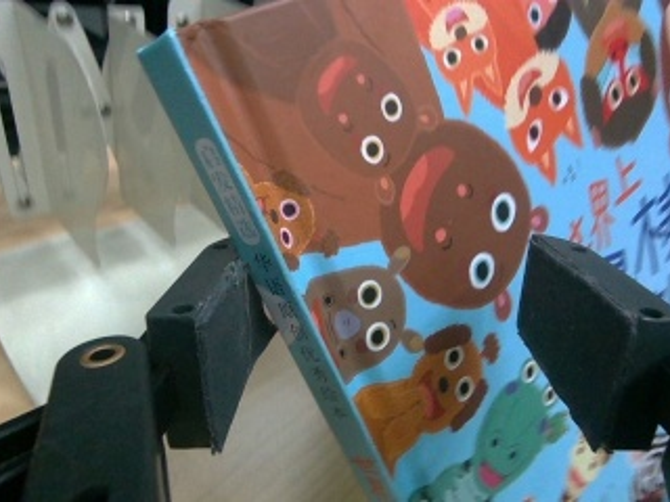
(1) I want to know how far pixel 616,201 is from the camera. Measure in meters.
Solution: about 0.146 meters
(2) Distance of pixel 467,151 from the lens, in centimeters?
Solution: about 10.2 centimeters
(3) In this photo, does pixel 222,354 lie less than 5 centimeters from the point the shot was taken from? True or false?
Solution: false
